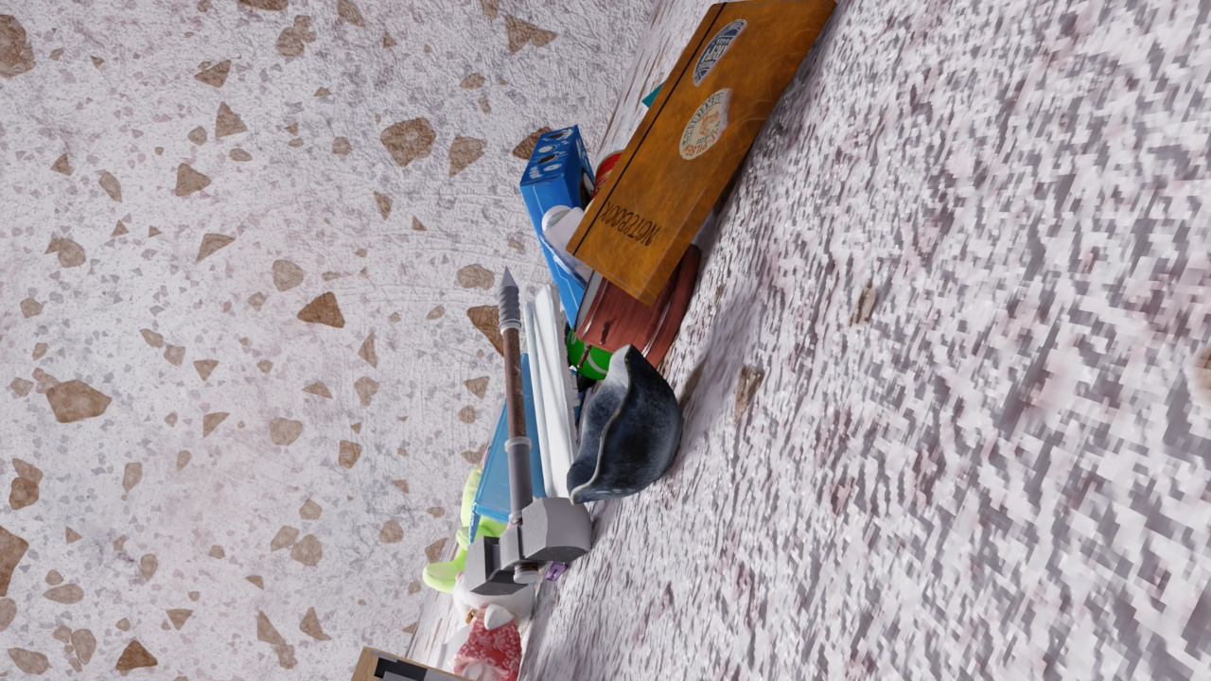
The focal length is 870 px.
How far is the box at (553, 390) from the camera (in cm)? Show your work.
Endpoints: (540, 287), (567, 497)
Actual size ≈ 20.9 cm
Size in pixels = √((567 − 540)² + (497 − 287)²) = 212 px
Distance = focal length × actual size ÷ size in pixels = 870 × 20.9 ÷ 212 = 85.8 cm
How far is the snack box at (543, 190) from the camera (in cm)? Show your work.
Endpoints: (539, 136), (584, 294)
Actual size ≈ 20.3 cm
Size in pixels = √((584 − 539)² + (294 − 136)²) = 164 px
Distance = focal length × actual size ÷ size in pixels = 870 × 20.3 ÷ 164 = 107.7 cm
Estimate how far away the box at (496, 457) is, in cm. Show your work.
Endpoints: (527, 354), (479, 530)
Actual size ≈ 21.5 cm
Size in pixels = √((527 − 479)² + (530 − 354)²) = 182 px
Distance = focal length × actual size ÷ size in pixels = 870 × 21.5 ÷ 182 = 102.8 cm
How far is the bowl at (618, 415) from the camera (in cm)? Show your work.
Endpoints: (631, 345), (592, 501)
Actual size ≈ 10.7 cm
Size in pixels = √((631 − 592)² + (501 − 345)²) = 161 px
Distance = focal length × actual size ÷ size in pixels = 870 × 10.7 ÷ 161 = 57.8 cm
